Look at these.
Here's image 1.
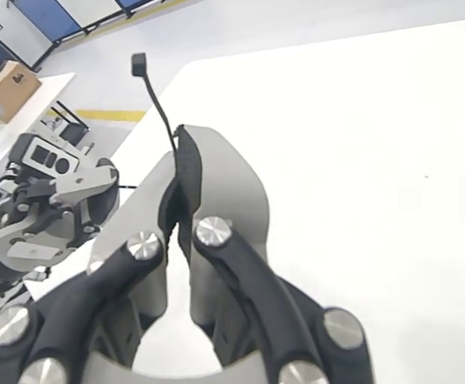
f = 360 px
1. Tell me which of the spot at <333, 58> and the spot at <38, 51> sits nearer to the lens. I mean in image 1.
spot at <333, 58>
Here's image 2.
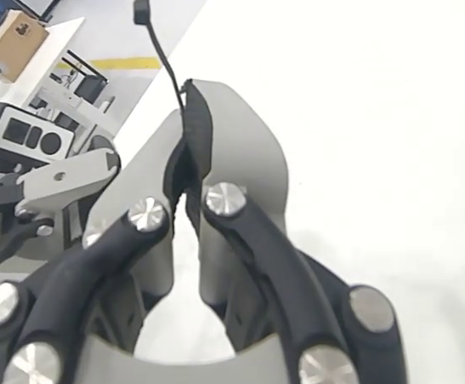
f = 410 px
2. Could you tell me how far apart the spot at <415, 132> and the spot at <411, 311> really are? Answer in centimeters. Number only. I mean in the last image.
13
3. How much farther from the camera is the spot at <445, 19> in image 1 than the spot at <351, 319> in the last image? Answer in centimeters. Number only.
125
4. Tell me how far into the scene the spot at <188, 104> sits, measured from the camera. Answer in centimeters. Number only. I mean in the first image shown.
65
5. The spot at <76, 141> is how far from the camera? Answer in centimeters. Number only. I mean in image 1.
223
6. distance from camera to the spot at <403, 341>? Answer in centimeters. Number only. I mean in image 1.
29
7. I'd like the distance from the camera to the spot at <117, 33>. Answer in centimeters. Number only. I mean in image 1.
333
